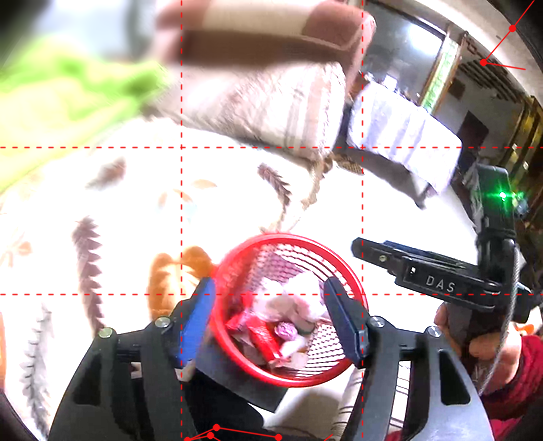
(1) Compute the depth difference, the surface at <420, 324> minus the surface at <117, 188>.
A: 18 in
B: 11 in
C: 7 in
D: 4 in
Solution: A: 18 in
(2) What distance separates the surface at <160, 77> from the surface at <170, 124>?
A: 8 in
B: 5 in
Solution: A: 8 in
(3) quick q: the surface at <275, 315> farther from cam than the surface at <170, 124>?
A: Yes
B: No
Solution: B: No
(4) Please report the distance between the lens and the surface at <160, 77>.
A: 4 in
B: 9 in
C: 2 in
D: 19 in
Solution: D: 19 in
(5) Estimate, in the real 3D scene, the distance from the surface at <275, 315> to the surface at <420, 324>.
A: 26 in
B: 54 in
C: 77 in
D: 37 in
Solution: D: 37 in
